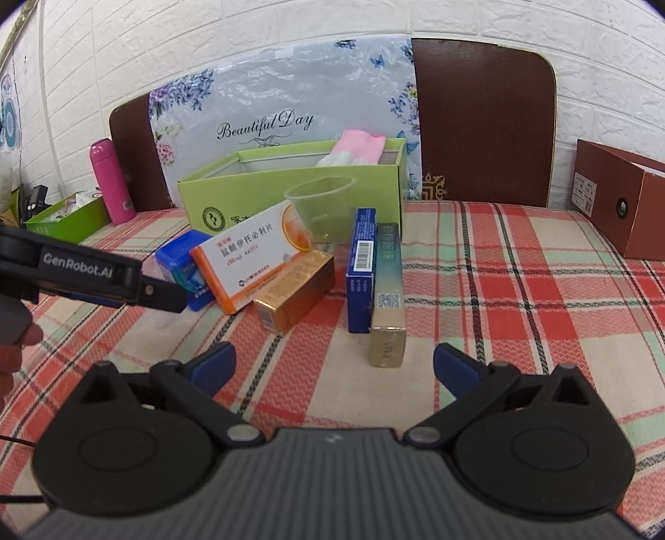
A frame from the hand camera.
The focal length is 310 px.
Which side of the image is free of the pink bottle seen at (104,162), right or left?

right

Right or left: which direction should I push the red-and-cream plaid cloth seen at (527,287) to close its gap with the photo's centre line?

left

